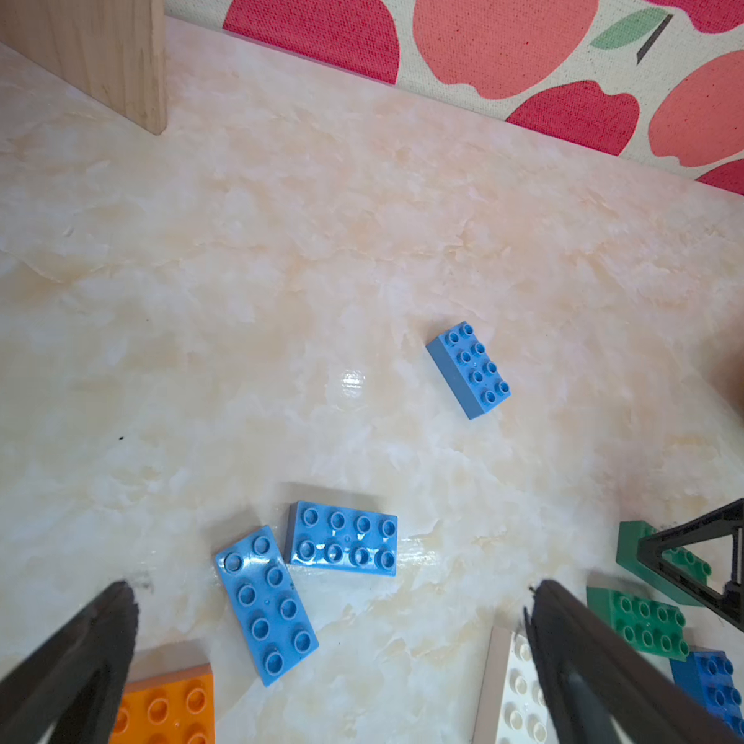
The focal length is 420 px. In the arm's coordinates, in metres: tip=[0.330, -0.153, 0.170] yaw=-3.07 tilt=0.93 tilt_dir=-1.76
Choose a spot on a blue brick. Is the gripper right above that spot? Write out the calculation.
Blue brick: pixel (268, 608)
Where the gripper would land: (250, 578)
Error right in the picture ≈ 0.010 m
Error up in the picture ≈ -0.014 m
Picture right, in the arm's axes = (cos(yaw), sin(yaw)) = (cos(-3.07), sin(-3.07)) = (-0.997, -0.072)
Picture up, in the arm's axes = (-sin(yaw), cos(yaw)) = (0.072, -0.997)
Move = error right × picture right + error up × picture up = 0.010 × (-0.997, -0.072) + (-0.014) × (0.072, -0.997) = (-0.011, 0.013) m
New position = tip + move = (0.330, -0.153) + (-0.011, 0.013) = (0.319, -0.140) m
Distance to move = √((-0.011)² + 0.013²) = 0.017 m
Lined up (within 0.02 m)? 0.017 < 0.02, so yes
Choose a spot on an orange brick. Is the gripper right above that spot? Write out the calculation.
Orange brick: pixel (165, 714)
Where the gripper would land: (250, 578)
Error right in the picture ≈ -0.034 m
Error up in the picture ≈ -0.052 m
Picture right, in the arm's axes = (cos(yaw), sin(yaw)) = (cos(-3.07), sin(-3.07)) = (-0.997, -0.072)
Picture up, in the arm's axes = (-sin(yaw), cos(yaw)) = (0.072, -0.997)
Move = error right × picture right + error up × picture up = -0.034 × (-0.997, -0.072) + (-0.052) × (0.072, -0.997) = (0.030, 0.054) m
New position = tip + move = (0.330, -0.153) + (0.030, 0.054) = (0.360, -0.099) m
Distance to move = √(0.030² + 0.054²) = 0.062 m
Lined up (within 0.02 m)? 0.062 ≥ 0.02, so no
